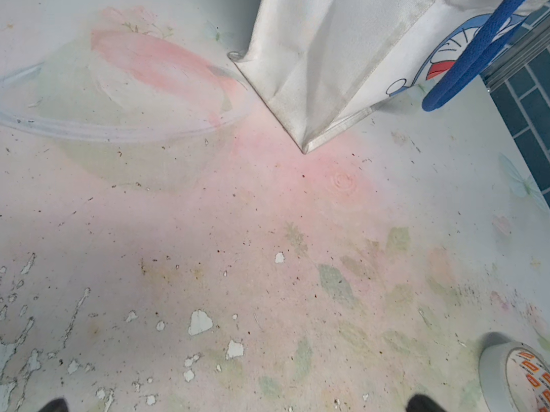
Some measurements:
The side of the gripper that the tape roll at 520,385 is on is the right.
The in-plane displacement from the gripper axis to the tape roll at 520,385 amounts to 12.5in right and 9.9in down.
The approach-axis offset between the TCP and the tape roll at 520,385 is 7.7in.
